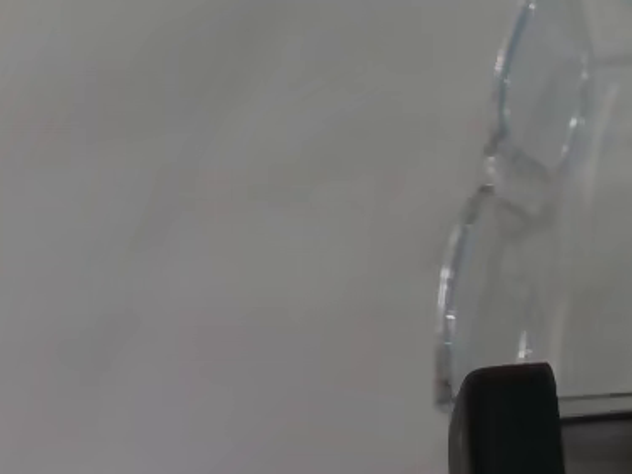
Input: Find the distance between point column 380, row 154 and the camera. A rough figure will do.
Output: Point column 380, row 154 sits about 39 cm away.
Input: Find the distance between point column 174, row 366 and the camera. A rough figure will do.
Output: Point column 174, row 366 sits about 39 cm away.
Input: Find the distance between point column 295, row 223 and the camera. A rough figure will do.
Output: Point column 295, row 223 sits about 40 cm away.
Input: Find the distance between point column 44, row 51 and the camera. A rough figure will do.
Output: Point column 44, row 51 sits about 53 cm away.
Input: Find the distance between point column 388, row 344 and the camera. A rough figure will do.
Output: Point column 388, row 344 sits about 35 cm away.
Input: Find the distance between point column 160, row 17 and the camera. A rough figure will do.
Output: Point column 160, row 17 sits about 49 cm away.
